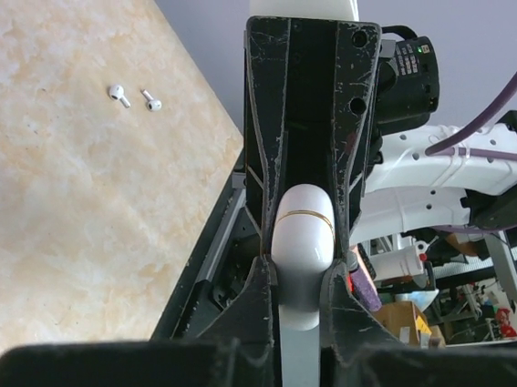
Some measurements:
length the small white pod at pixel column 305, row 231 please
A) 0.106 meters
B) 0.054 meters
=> B
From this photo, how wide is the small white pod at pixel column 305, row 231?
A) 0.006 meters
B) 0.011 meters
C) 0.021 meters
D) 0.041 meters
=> C
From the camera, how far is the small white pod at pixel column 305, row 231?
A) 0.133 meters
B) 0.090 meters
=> A
